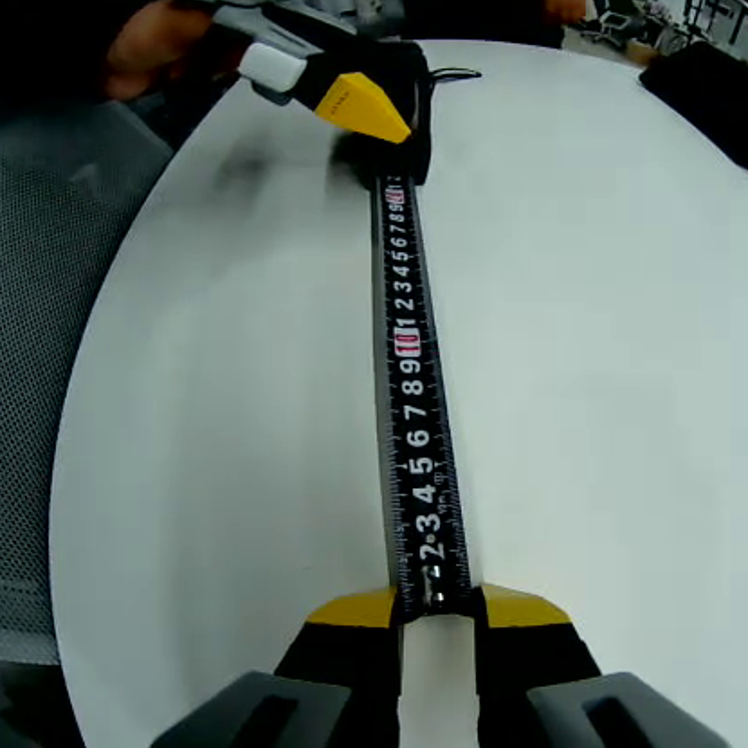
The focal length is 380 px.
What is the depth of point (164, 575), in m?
0.125
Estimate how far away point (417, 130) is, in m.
0.171
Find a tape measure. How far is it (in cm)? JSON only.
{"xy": [422, 498], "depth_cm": 12.8}
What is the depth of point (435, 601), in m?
0.112
